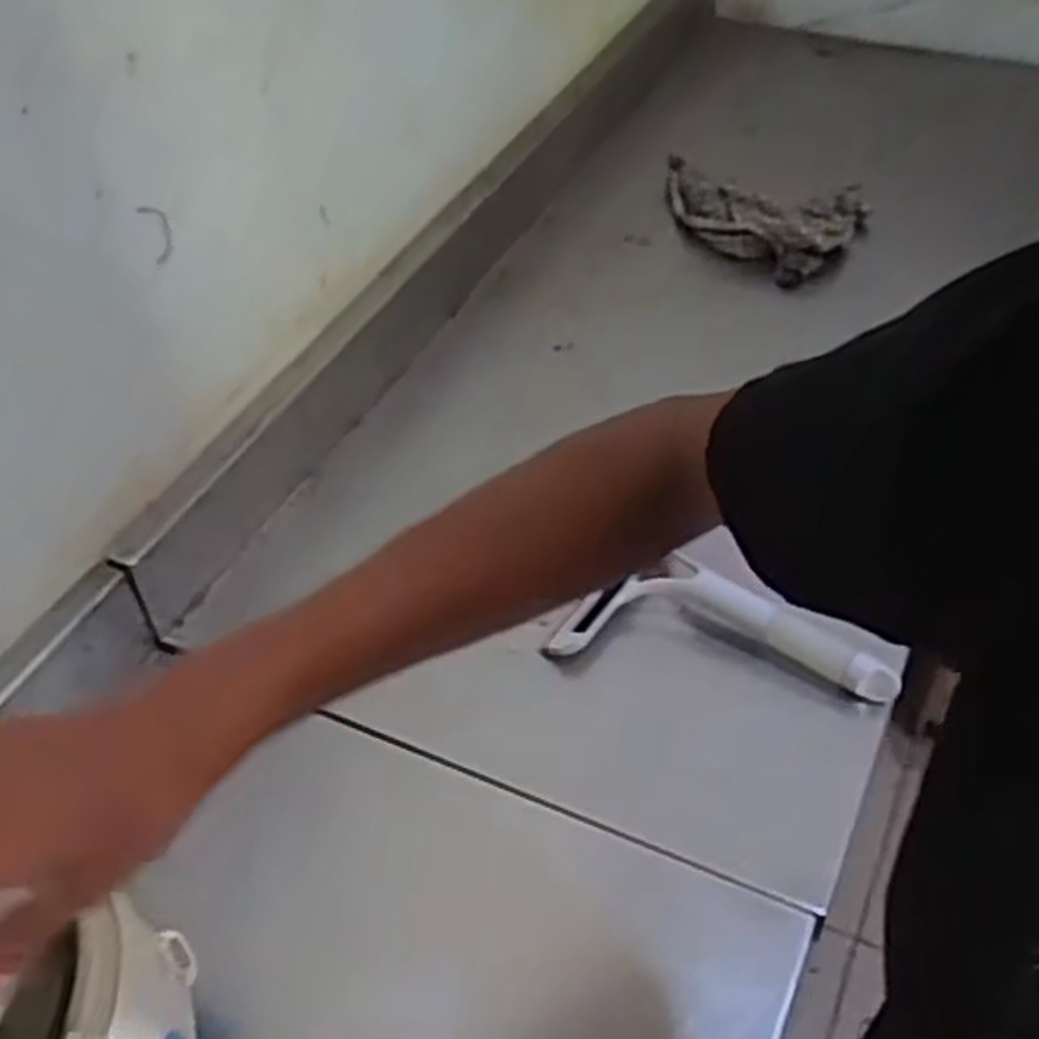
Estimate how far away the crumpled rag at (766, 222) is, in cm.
125.6
